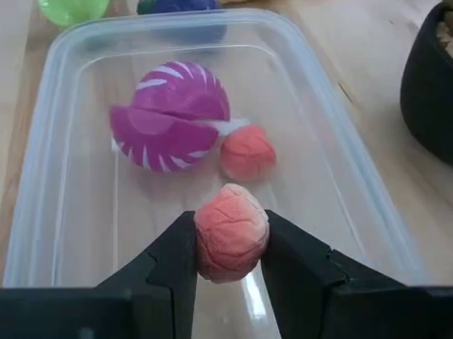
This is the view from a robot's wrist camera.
I need the width of the small pink ball. Answer in cm. Roughly is fine.
Answer: about 3 centimetres
